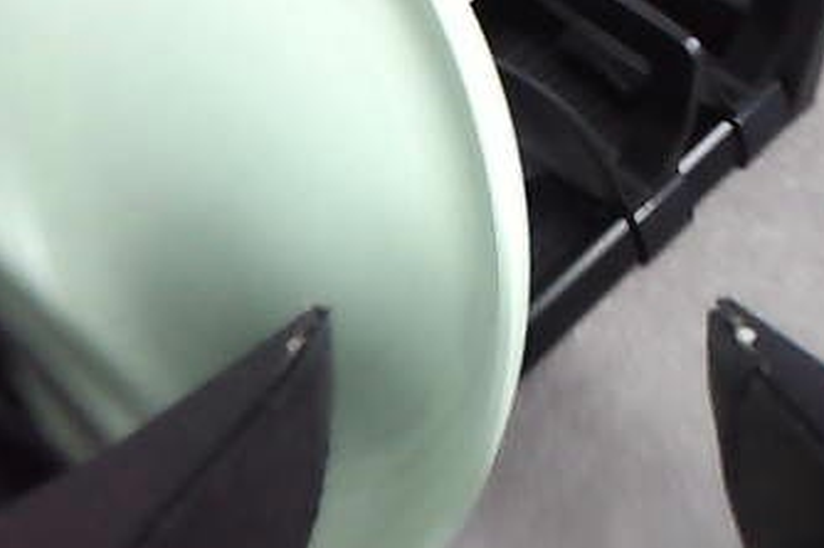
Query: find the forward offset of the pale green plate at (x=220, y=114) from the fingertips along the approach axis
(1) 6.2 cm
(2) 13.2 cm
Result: 2
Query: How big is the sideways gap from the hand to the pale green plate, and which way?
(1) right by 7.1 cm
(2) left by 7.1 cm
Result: 2
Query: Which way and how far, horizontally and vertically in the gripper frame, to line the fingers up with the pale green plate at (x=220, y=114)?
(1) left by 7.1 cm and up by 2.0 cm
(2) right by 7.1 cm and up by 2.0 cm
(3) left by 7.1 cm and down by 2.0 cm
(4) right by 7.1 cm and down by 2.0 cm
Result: 3
